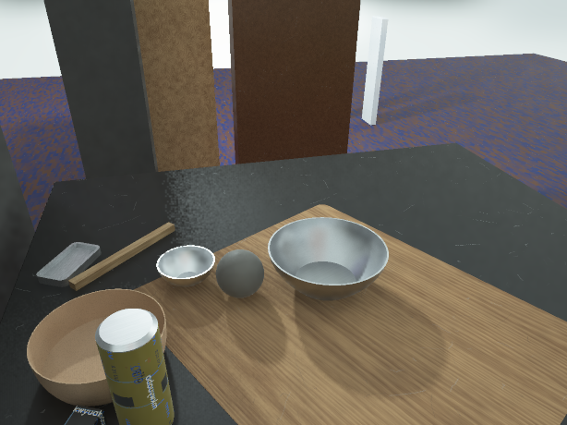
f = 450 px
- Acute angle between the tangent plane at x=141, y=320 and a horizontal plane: 0°
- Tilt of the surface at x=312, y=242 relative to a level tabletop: 53°
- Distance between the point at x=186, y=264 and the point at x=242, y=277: 13 centimeters
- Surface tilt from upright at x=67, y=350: 90°
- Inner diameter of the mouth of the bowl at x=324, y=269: 16 centimeters
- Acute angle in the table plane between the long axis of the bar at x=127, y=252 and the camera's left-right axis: 57°
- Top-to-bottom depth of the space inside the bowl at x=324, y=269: 6 centimeters
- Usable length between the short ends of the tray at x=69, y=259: 9 centimeters
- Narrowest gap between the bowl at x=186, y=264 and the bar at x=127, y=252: 8 centimeters
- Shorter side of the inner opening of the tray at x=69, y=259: 4 centimeters
